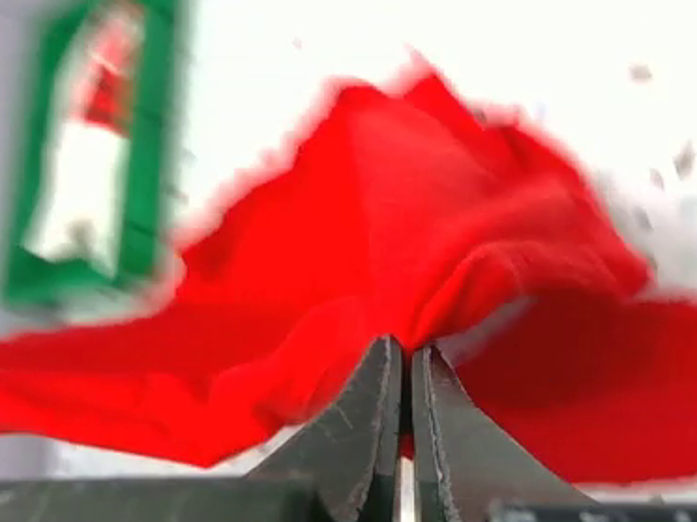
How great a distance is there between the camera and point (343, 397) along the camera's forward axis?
4.31 inches

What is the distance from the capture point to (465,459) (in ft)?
0.277

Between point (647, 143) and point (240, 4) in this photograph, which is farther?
point (240, 4)

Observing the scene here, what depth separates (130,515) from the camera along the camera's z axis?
0.111 ft

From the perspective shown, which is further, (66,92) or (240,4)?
(66,92)

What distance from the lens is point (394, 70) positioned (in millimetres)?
616

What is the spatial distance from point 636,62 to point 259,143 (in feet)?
1.209

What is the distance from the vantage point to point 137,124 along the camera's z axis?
2.535 feet

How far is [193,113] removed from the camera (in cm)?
80.4

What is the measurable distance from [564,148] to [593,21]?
0.303 feet

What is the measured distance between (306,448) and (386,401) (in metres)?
0.020

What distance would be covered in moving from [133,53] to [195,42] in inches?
2.69

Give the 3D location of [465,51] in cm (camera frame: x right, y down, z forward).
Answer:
(9.1, -16.3, 56.8)

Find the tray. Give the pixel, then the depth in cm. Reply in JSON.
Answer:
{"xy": [158, 17], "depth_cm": 81.3}

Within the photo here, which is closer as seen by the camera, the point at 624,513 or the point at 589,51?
the point at 624,513

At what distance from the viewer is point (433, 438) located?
0.302ft

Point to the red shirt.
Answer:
(418, 223)

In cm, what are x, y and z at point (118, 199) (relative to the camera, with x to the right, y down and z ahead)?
(-23.7, -6.4, 79.1)

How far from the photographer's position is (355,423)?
98mm
